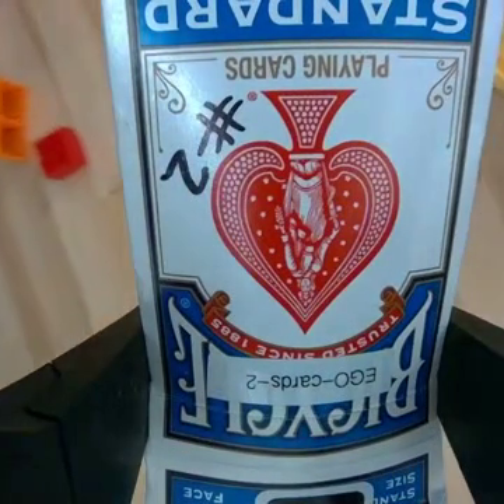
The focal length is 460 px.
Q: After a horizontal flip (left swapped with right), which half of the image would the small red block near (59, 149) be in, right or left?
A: right
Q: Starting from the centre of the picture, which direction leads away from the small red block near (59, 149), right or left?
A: right
